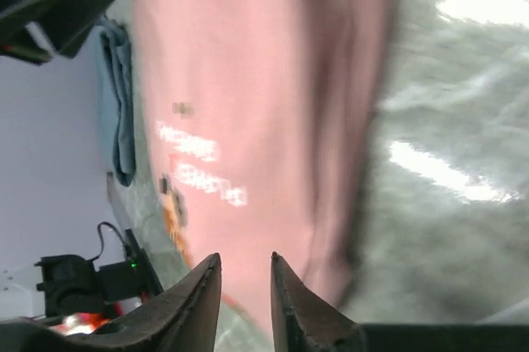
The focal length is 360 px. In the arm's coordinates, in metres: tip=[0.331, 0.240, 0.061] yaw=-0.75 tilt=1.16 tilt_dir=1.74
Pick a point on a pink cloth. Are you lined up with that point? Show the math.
Pink cloth: at (259, 87)
Where the gripper would land if it went straight down: (313, 248)
Offset right in the picture: about -0.027 m
Offset up in the picture: about 0.070 m
Picture right, in the arm's axes = (cos(yaw), sin(yaw)) = (cos(-0.75), sin(-0.75)) = (0.732, -0.682)
Picture up, in the arm's axes = (-sin(yaw), cos(yaw)) = (0.682, 0.732)
Move = offset right * picture right + offset up * picture up = -0.027 * (0.732, -0.682) + 0.070 * (0.682, 0.732) = (0.028, 0.070) m
Target = tip + move = (0.331, 0.240) + (0.028, 0.070) = (0.359, 0.310) m
Distance to move = sqrt(0.028^2 + 0.070^2) = 0.075 m
Lined up (within 0.02 m)? 0.075 >= 0.02, so no
